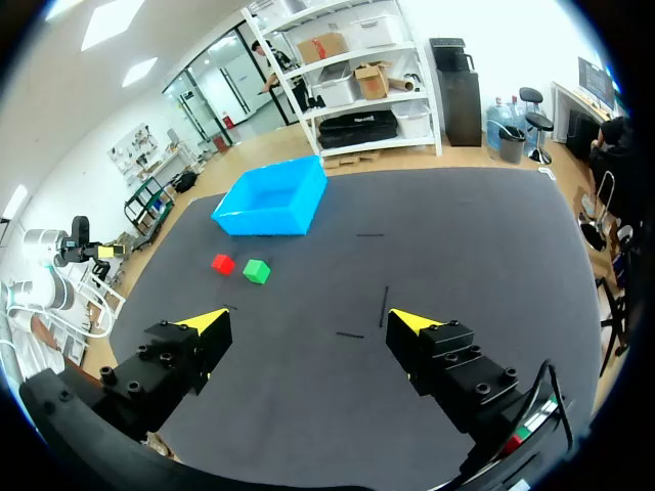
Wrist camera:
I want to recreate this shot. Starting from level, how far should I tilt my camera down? about 47 degrees
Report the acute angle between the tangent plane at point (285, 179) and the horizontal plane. about 86 degrees
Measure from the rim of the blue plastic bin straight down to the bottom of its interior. about 7.1 centimetres
